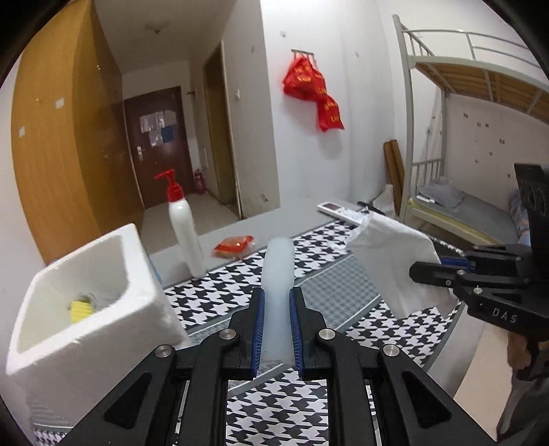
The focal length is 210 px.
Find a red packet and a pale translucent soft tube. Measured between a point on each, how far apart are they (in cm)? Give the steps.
Red packet: pixel (234, 244), depth ≈ 42.4 cm
Pale translucent soft tube: pixel (278, 270), depth ≈ 14.1 cm
Gap in the image plane ≈ 8.6 cm
Depth gap = 42.4 − 14.1 = 28.3 cm
Straight-line distance = √(gap in the image plane² + depth gap²) = √(8.6² + 28.3²) = 29.6 cm
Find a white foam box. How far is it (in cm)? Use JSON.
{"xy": [113, 308], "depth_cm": 9.7}
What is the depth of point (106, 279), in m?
0.199
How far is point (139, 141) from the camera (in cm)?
272.7
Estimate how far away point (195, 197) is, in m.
3.413
